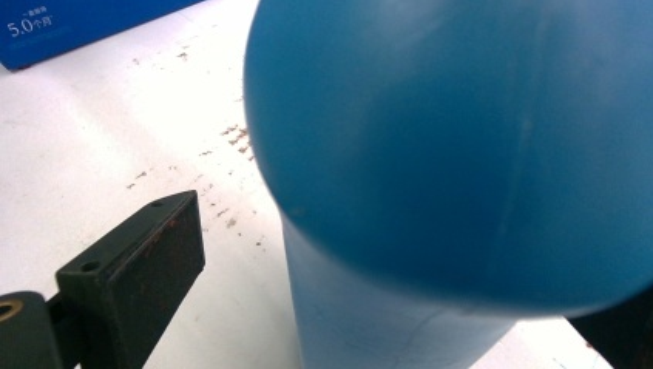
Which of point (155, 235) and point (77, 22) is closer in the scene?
point (155, 235)

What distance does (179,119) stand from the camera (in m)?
0.259

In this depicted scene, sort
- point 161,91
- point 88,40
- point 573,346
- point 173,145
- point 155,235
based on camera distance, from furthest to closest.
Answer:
1. point 88,40
2. point 161,91
3. point 173,145
4. point 573,346
5. point 155,235

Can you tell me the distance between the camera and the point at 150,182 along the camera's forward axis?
0.222m

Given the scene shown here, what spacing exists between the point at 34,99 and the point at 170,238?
0.288 m

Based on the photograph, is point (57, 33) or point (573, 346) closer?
point (573, 346)

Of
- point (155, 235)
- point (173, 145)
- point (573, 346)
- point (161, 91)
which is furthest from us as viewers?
point (161, 91)

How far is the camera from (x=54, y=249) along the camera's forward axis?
19.2cm

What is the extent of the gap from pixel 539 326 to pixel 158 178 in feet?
0.791

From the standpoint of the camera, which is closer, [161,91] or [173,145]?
[173,145]

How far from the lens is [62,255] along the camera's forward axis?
19.0 cm

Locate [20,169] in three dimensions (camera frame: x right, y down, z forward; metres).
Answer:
(-0.208, -0.011, 0.227)

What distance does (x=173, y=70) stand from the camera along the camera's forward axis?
297mm

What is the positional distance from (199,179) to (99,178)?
68mm

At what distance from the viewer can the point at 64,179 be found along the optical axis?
0.222m

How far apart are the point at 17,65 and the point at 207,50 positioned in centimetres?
15.9

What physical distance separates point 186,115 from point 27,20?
0.529ft

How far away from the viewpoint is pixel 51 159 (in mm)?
232

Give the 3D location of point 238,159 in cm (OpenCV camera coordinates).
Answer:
(-6.2, -1.7, 23.6)

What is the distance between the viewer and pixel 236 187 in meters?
0.221

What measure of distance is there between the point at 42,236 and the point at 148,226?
17.9 cm

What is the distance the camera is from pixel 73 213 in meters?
0.206

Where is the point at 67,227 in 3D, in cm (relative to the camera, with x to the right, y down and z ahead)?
(-15.6, 2.6, 20.0)
